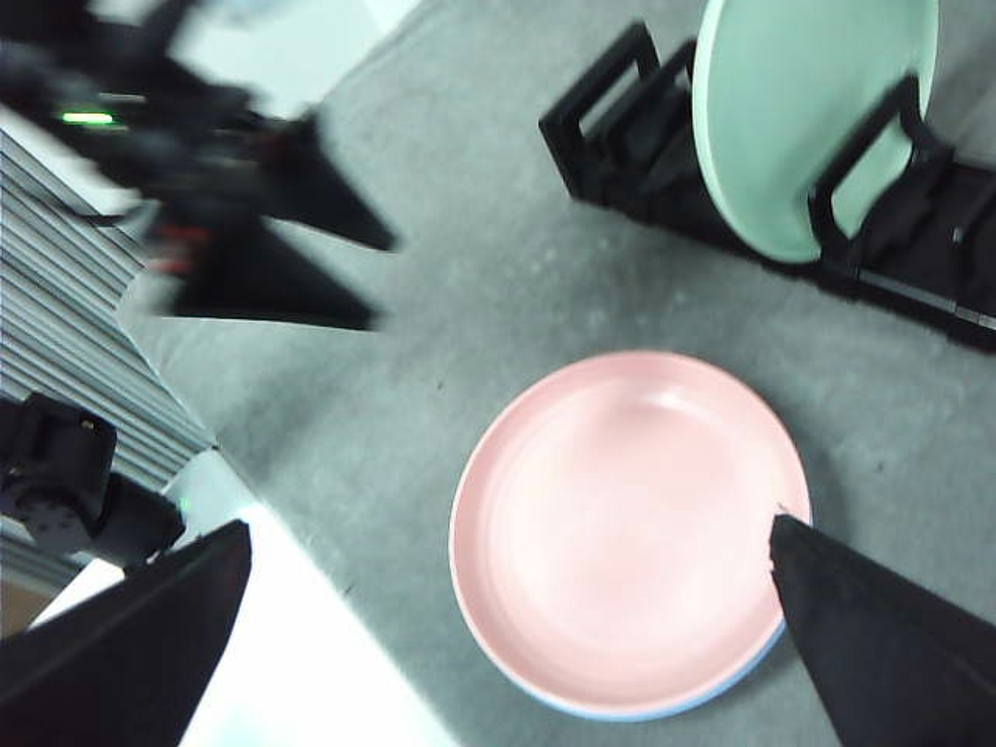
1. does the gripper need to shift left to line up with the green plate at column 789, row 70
nope
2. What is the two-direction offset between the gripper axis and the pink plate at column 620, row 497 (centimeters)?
right 6.4 centimeters, then down 14.8 centimeters
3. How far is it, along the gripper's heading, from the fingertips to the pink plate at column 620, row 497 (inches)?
10.1 inches
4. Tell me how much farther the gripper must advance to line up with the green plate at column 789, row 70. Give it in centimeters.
31.8 centimeters
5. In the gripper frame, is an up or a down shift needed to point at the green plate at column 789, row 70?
up
